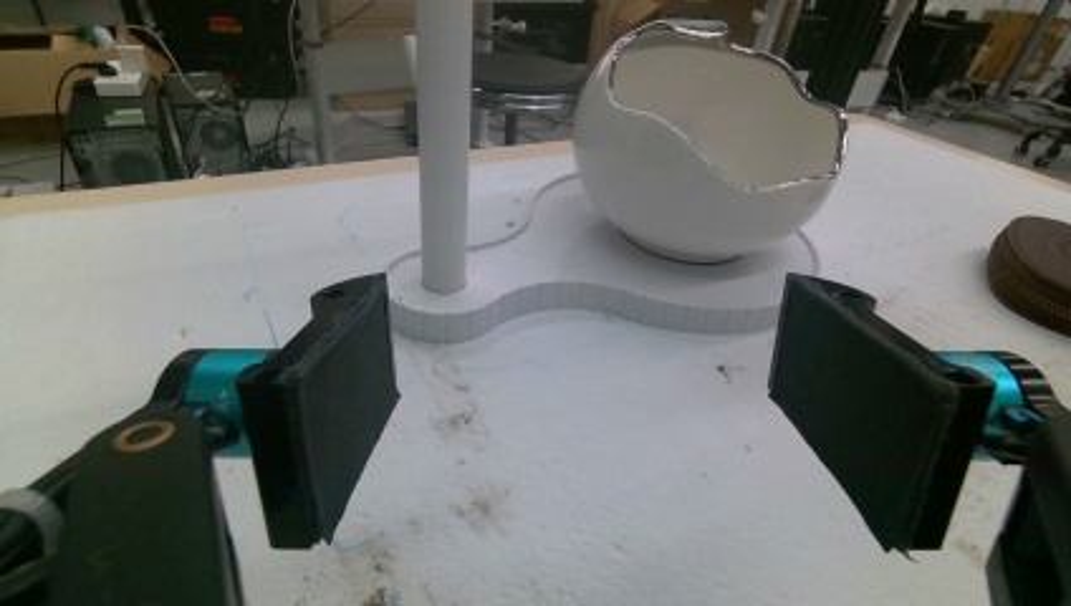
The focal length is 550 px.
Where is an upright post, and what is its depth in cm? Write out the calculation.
Pixel: (443, 140)
Edges: (420, 147), (468, 147)
Apparent size = 468 - 420 = 48 px
Physical size ~ 1.9 cm
Depth = focal length * physical size / apparent size = 550 * 1.9 / 48 = 21.8 cm
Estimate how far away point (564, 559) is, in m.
0.16
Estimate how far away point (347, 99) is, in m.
2.29
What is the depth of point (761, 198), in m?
0.24
